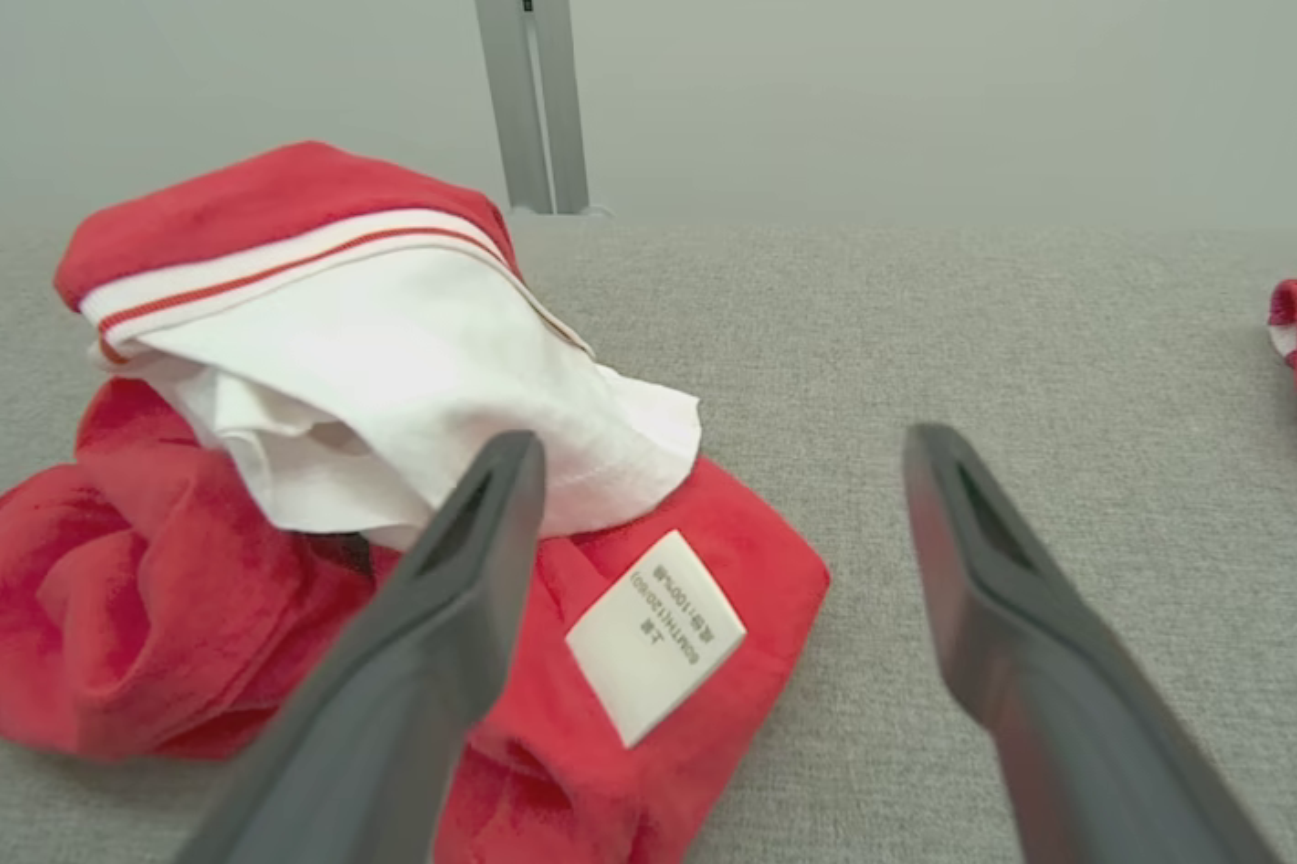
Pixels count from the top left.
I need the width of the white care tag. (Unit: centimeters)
3.1 cm or so.
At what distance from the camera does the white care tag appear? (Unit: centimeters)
The white care tag sits about 16.7 cm away.
